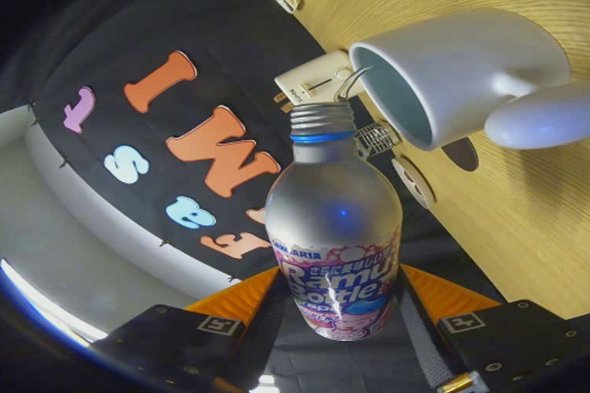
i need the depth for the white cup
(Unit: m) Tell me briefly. Approximately 0.090 m.
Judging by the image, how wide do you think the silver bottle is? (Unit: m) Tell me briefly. Around 0.060 m, I'd say.
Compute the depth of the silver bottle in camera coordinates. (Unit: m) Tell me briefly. Estimated at 0.099 m.
